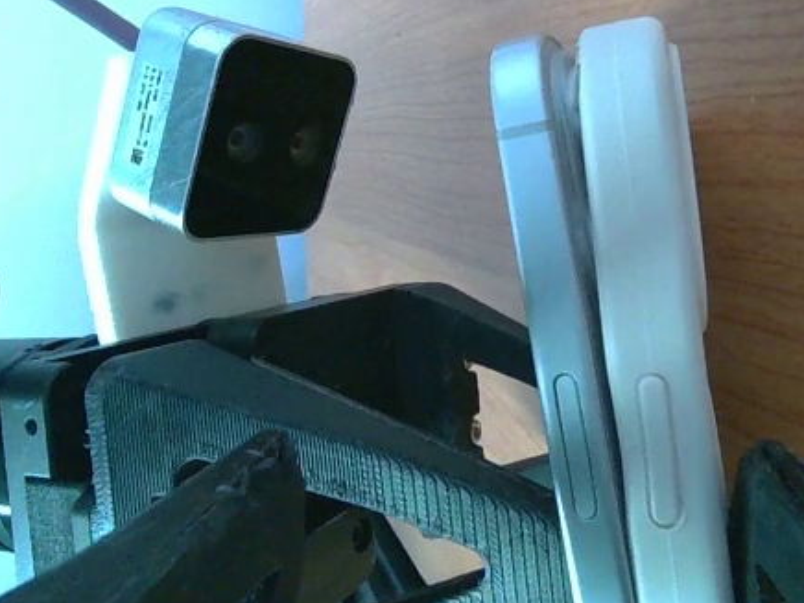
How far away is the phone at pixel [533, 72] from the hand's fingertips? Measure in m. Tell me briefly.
Straight-line range from the fingertips to the phone at pixel [533, 72]: 0.051 meters.
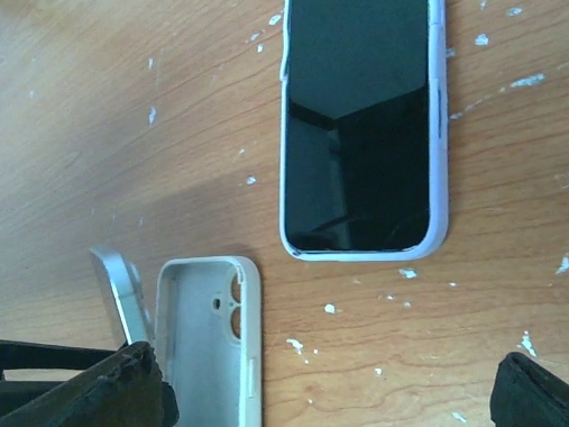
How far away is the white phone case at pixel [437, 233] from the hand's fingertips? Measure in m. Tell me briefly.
Straight-line range from the fingertips to the white phone case at pixel [437, 233]: 0.076 meters.
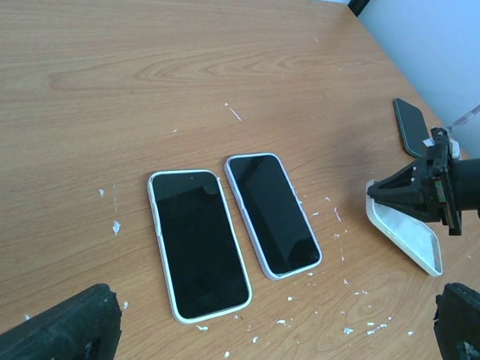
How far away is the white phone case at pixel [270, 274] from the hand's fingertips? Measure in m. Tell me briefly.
Straight-line range from the fingertips to the white phone case at pixel [270, 274]: 0.260 meters.
